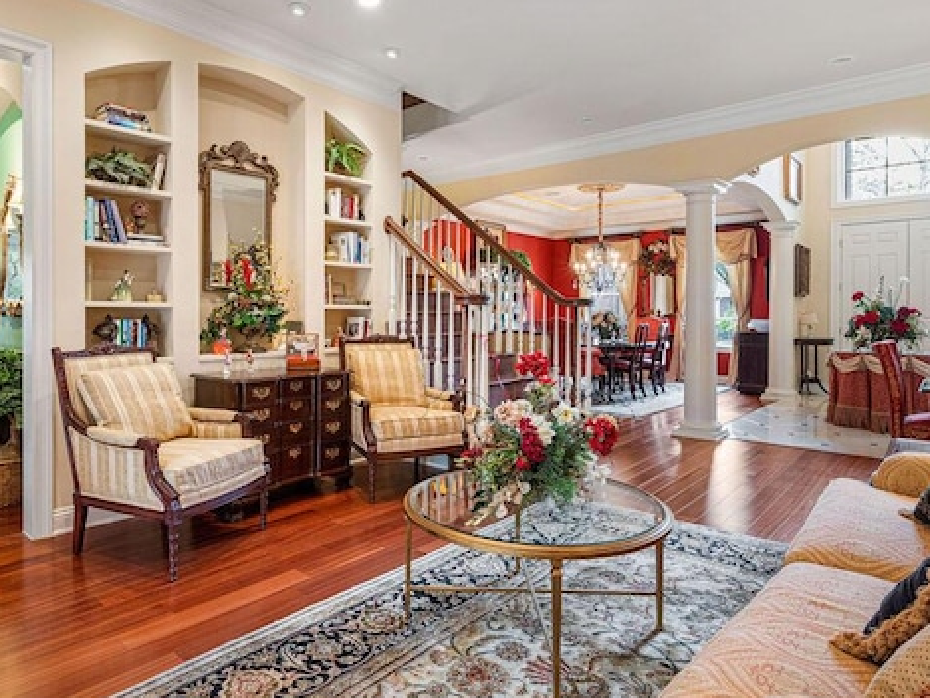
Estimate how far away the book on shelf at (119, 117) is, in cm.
377.0
